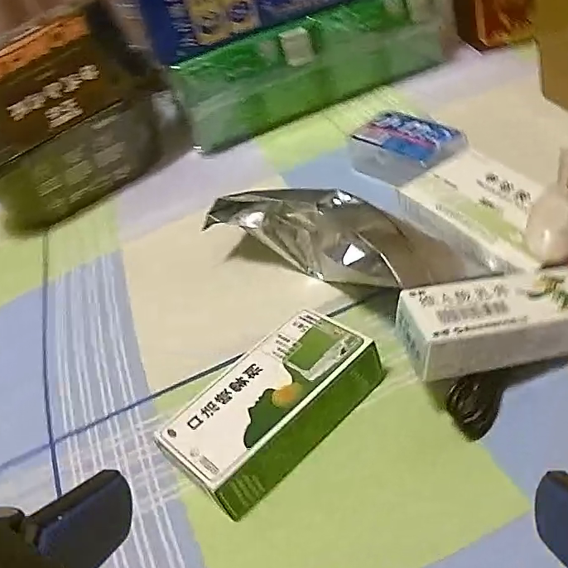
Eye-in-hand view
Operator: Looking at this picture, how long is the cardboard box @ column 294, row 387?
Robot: 0.112m.
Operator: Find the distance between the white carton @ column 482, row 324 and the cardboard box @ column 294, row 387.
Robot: 0.098m.
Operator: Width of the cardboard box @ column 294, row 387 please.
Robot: 0.061m.
